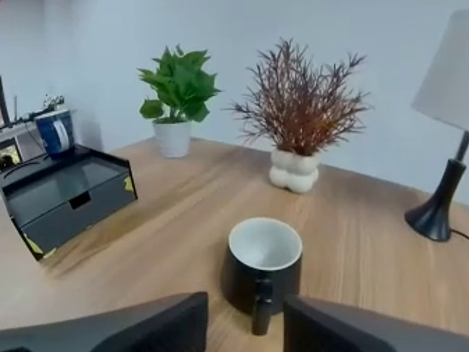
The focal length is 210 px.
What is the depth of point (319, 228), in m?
0.31
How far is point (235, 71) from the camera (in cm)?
103.9
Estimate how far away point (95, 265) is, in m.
0.23
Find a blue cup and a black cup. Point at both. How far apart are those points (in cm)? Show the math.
Blue cup: pixel (56, 130), depth ≈ 31.4 cm
Black cup: pixel (253, 245), depth ≈ 23.2 cm
Offset in the image plane ≈ 41.3 cm
Depth offset = 31.4 - 23.2 = 8.2 cm
Total distance = √(offset in the image plane² + depth offset²) = √(41.3² + 8.2²) = 42.1 cm
